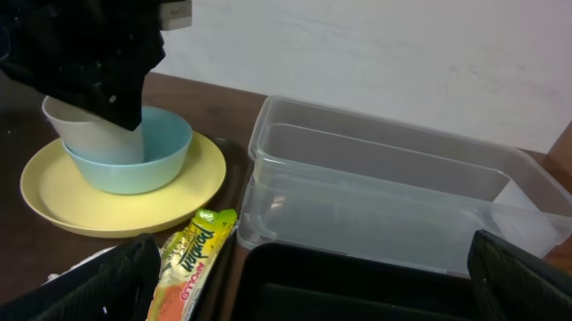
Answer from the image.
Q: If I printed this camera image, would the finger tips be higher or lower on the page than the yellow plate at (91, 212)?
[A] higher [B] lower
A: [B] lower
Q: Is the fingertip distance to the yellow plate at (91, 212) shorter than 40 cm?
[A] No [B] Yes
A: [B] Yes
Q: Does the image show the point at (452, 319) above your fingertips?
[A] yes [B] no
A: [B] no
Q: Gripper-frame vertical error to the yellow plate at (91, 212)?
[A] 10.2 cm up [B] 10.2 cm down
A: [B] 10.2 cm down
